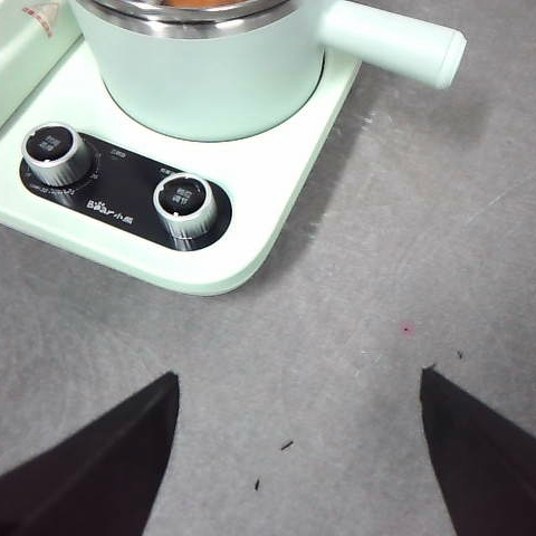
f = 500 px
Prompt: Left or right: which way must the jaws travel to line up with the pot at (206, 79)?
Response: left

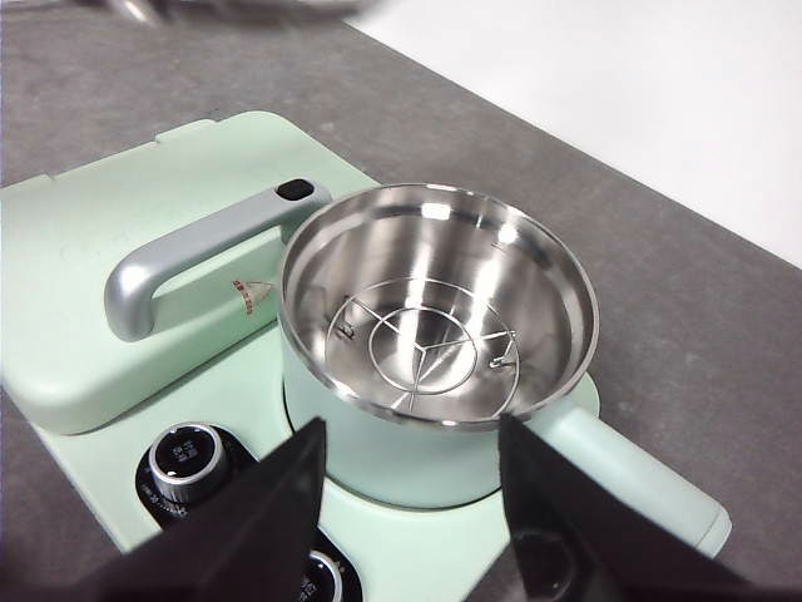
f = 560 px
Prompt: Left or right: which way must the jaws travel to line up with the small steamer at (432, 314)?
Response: right

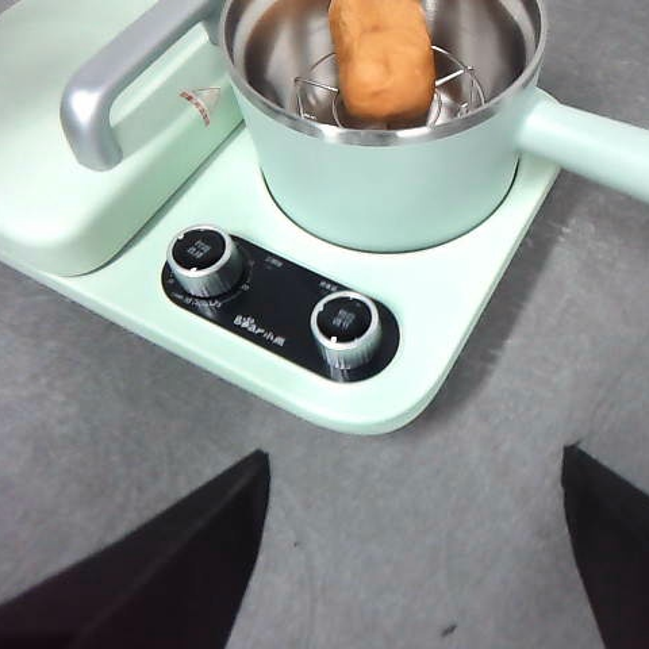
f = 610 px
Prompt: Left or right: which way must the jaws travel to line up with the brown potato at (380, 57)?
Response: left

